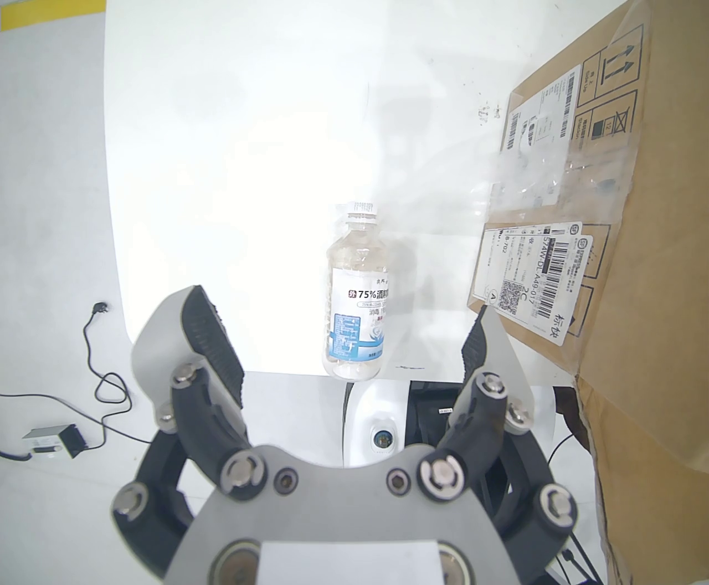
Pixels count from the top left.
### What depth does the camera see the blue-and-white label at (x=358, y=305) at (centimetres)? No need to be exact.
That's 25 cm.

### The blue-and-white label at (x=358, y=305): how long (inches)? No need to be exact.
About 3 in, I think.

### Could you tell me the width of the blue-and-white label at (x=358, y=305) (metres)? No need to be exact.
Around 0.05 m across.

